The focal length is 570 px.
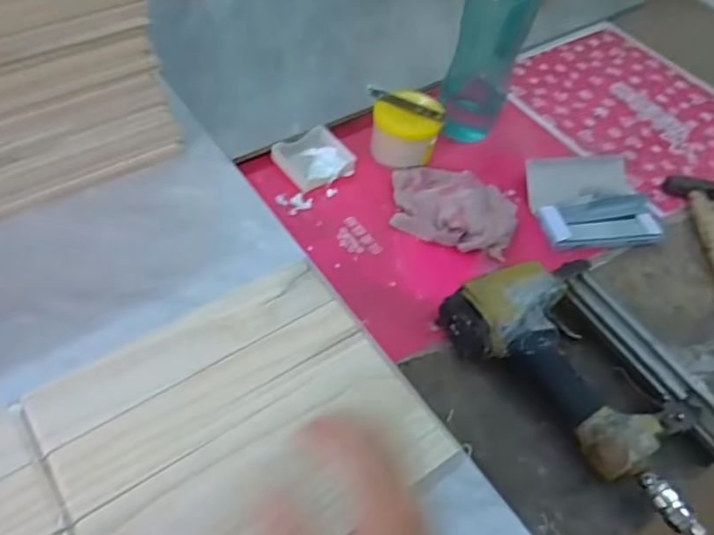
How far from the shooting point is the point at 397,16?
0.842 meters

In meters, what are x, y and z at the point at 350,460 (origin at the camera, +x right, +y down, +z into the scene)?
(-0.004, 0.110, 0.327)

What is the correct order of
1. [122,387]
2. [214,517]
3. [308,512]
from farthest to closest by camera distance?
[122,387], [214,517], [308,512]

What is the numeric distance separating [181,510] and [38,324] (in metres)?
0.211

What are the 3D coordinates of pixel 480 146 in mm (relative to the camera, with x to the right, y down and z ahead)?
(155, -153, 735)

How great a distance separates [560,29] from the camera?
2.932 ft

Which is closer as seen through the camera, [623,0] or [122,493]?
[122,493]

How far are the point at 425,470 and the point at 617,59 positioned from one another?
722 mm

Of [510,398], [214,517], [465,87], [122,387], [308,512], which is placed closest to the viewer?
[308,512]

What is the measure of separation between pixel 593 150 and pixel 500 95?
0.471 ft

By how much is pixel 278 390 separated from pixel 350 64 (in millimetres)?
486

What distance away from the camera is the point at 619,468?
45.0 cm

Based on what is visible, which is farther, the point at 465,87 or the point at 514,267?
the point at 465,87

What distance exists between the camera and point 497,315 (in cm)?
50.0

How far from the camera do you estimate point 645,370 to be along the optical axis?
51.8cm

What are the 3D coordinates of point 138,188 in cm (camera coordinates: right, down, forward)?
(-22.9, -8.3, 58.1)

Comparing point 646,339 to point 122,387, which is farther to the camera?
point 646,339

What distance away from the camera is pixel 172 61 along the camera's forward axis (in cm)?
70.8

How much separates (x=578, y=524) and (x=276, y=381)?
261 mm

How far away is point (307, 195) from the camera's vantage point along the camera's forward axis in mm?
648

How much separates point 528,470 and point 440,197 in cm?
29.8

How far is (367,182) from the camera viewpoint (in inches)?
26.21

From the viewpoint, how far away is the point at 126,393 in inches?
17.80
